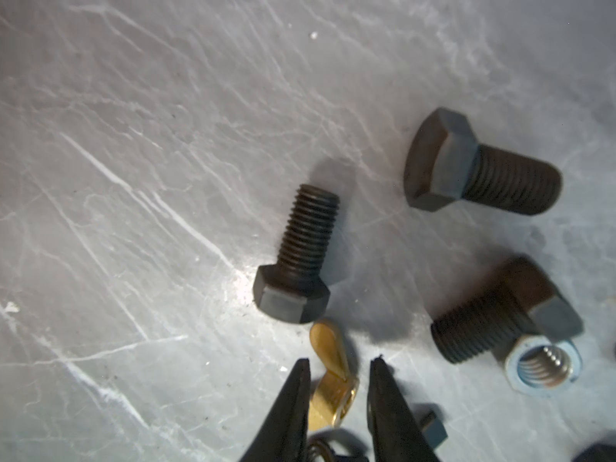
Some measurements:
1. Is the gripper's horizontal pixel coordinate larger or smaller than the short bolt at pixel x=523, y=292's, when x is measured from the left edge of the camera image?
Smaller
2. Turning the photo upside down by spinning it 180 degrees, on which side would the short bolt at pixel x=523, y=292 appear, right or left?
Left
